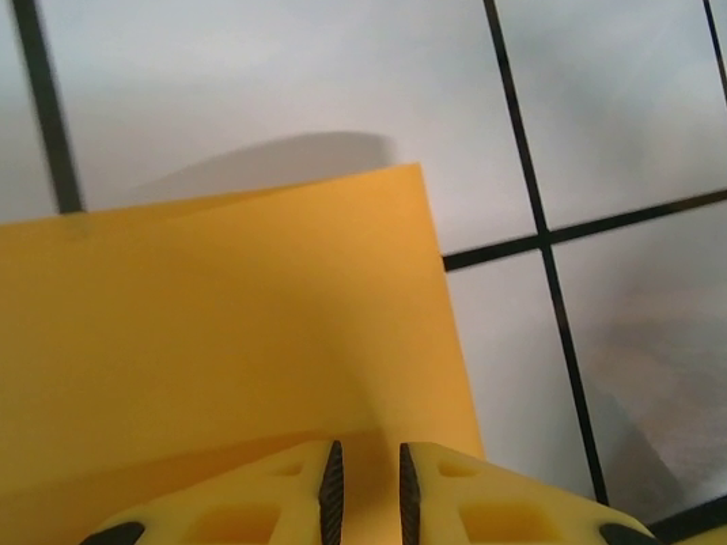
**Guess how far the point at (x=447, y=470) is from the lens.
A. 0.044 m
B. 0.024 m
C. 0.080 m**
C

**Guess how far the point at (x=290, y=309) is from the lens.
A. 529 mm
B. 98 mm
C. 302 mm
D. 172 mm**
B

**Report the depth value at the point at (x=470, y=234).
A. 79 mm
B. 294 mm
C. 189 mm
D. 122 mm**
D

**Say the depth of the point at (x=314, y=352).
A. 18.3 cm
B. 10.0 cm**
B

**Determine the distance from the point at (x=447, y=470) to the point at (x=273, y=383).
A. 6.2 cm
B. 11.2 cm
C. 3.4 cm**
C

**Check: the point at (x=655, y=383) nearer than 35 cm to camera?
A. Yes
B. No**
A

